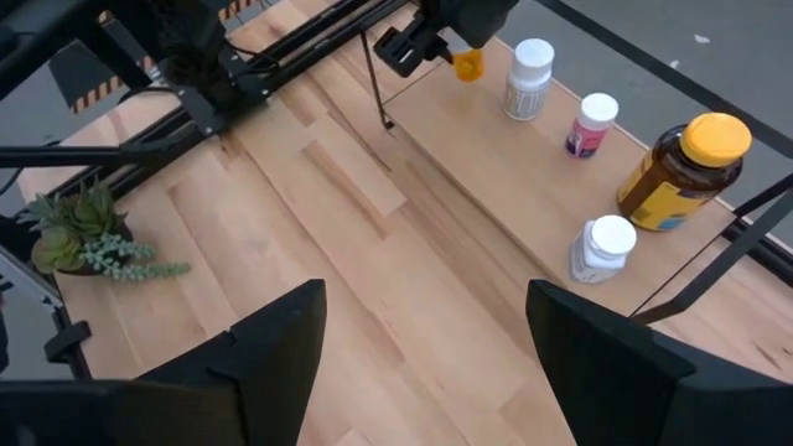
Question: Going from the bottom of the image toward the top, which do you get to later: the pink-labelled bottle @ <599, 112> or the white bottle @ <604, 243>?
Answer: the pink-labelled bottle

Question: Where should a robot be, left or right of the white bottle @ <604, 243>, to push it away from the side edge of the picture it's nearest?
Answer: right

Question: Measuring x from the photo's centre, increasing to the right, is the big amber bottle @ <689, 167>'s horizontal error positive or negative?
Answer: positive

